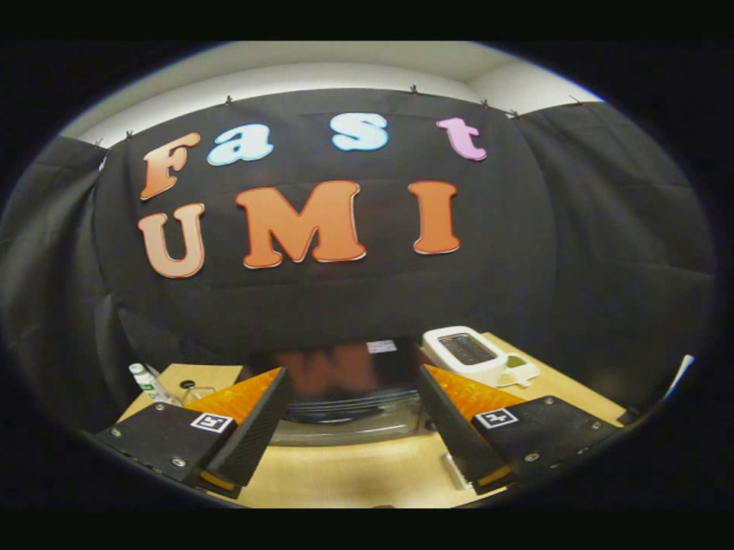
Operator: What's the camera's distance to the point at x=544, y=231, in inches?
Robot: 32.1 inches
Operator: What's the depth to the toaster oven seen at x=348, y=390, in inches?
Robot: 13.6 inches
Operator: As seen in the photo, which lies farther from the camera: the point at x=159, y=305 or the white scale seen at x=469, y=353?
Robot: the point at x=159, y=305
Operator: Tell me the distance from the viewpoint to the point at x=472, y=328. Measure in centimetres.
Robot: 81.2 centimetres
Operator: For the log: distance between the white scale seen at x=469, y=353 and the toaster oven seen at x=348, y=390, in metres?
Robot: 0.277 metres
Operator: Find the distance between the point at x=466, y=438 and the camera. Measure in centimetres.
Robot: 6.9 centimetres
